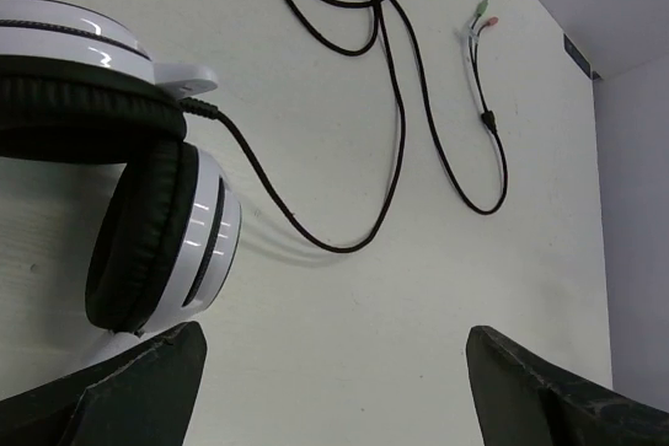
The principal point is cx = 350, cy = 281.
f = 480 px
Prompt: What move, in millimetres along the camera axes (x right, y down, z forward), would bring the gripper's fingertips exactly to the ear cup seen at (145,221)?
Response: (-80, -42, 51)

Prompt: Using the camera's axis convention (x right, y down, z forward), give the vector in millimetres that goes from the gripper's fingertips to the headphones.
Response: (-105, -92, 36)

